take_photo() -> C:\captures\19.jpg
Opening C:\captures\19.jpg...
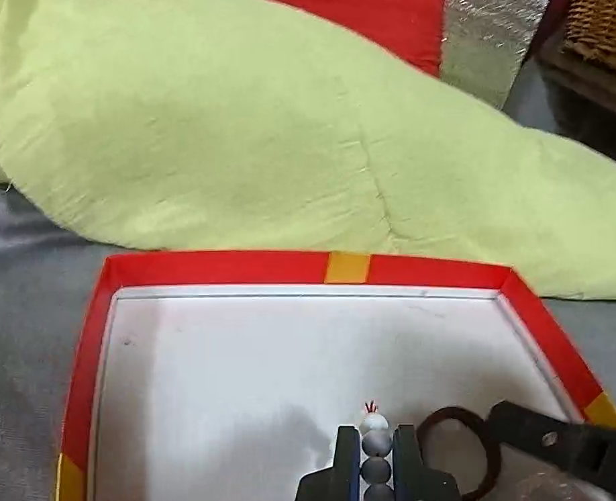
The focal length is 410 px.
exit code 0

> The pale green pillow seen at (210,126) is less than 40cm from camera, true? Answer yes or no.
yes
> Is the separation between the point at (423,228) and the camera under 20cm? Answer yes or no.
no
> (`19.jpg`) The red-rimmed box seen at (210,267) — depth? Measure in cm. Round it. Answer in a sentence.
The red-rimmed box seen at (210,267) lies at roughly 23cm from the camera.
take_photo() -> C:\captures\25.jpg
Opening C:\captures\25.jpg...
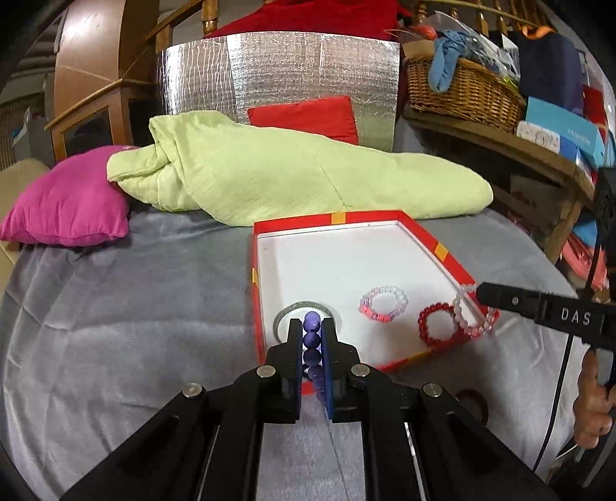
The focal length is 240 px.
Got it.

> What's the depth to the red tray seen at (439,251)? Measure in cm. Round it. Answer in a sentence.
From the lens, the red tray seen at (439,251) is about 32cm away.
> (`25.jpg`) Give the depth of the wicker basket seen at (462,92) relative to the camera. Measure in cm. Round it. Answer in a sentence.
The z-distance from the camera to the wicker basket seen at (462,92) is 47cm.
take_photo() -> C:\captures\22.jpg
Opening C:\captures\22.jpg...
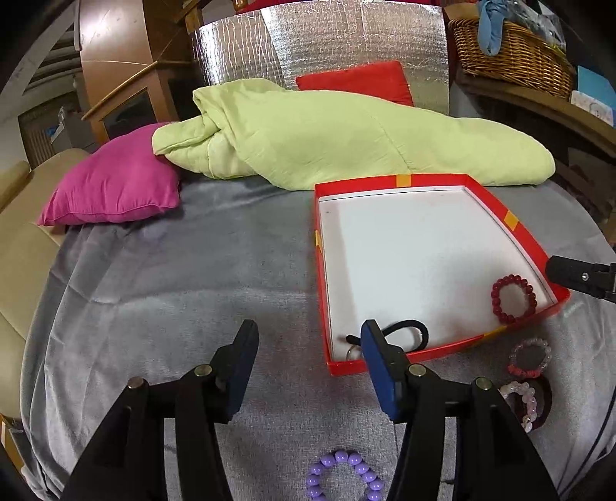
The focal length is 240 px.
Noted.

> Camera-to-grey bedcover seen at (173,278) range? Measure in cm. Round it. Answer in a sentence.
The grey bedcover seen at (173,278) lies at roughly 29cm from the camera.
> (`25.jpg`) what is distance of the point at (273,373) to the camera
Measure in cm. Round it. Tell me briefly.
Measured from the camera, the point at (273,373) is 8cm away.
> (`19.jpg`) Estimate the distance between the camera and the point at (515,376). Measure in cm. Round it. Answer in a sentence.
The distance between the lens and the point at (515,376) is 22cm.
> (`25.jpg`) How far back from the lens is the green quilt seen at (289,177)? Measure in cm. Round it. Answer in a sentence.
Relative to the camera, the green quilt seen at (289,177) sits at a depth of 39cm.
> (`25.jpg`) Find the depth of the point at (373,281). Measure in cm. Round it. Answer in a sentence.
From where the picture was taken, the point at (373,281) is about 30cm away.
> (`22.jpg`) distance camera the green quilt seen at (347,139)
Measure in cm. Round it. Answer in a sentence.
By my estimate, the green quilt seen at (347,139) is 34cm from the camera.
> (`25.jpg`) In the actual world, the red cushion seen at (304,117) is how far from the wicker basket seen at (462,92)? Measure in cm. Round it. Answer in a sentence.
Going straight from the red cushion seen at (304,117) to the wicker basket seen at (462,92) covers 58cm.
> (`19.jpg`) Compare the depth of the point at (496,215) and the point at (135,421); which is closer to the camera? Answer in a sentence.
Out of the point at (496,215) and the point at (135,421), closest to the camera is the point at (135,421).
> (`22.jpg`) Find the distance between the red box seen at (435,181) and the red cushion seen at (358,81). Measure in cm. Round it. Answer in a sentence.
The 3D distance between the red box seen at (435,181) and the red cushion seen at (358,81) comes to 62cm.
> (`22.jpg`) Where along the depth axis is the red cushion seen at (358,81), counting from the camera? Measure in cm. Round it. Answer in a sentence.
The red cushion seen at (358,81) appears at a camera distance of 66cm.
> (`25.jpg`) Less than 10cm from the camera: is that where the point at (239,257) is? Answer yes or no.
no
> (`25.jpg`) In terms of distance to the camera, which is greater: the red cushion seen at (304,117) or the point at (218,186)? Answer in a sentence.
Of the red cushion seen at (304,117) and the point at (218,186), the more distant from the viewpoint is the red cushion seen at (304,117).
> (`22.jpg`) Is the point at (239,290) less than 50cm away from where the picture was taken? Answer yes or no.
yes
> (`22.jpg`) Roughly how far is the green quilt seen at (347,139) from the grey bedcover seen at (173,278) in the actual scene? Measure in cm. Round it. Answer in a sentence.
The distance separating the green quilt seen at (347,139) and the grey bedcover seen at (173,278) is roughly 34cm.
